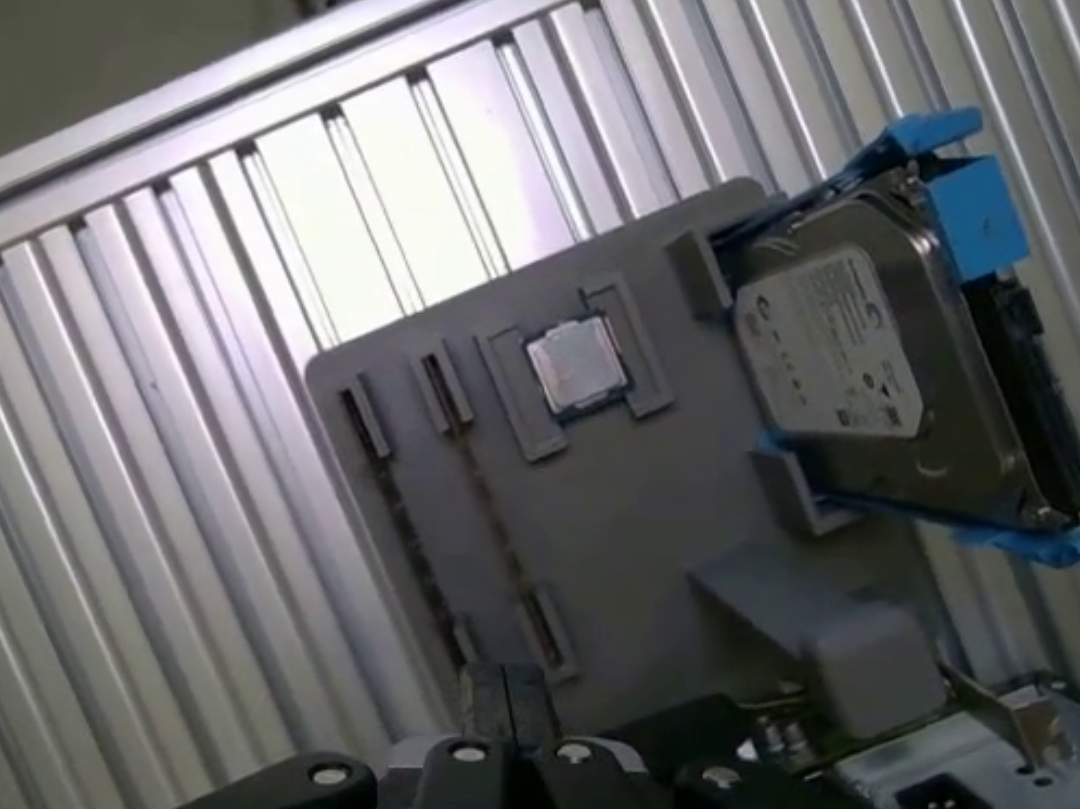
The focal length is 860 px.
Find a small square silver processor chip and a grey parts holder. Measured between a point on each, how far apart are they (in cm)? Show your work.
Small square silver processor chip: at (573, 356), depth ≈ 34.4 cm
Grey parts holder: at (543, 482), depth ≈ 35.8 cm
Difference in the image plane ≈ 5.2 cm
Depth difference = 35.8 - 34.4 = 1.4 cm
Total distance = √(difference in the image plane² + depth difference²) = √(5.2² + 1.4²) = 5.4 cm
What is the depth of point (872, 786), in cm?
35.4
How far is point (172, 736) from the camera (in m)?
0.37
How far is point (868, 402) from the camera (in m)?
0.27
